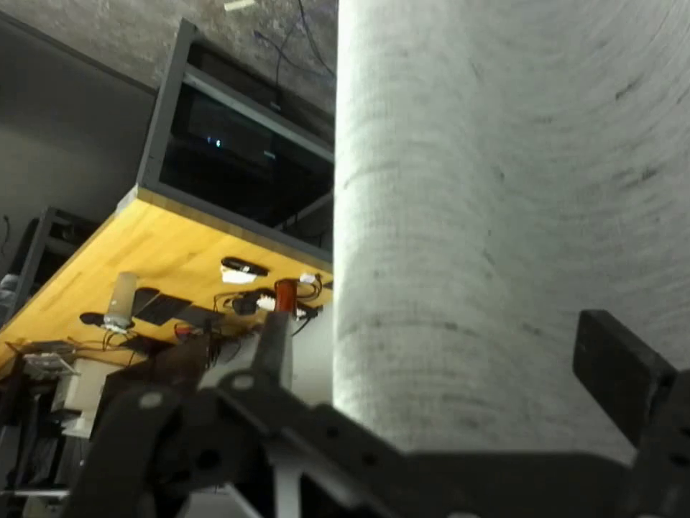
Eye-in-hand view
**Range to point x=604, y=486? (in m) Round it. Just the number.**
0.1

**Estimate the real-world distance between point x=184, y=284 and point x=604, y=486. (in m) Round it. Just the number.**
2.3

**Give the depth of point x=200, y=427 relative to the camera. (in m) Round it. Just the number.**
0.1

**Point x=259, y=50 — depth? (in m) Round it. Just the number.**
2.2

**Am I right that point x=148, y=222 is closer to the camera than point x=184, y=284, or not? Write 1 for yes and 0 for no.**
1

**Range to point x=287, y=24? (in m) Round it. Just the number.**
2.1

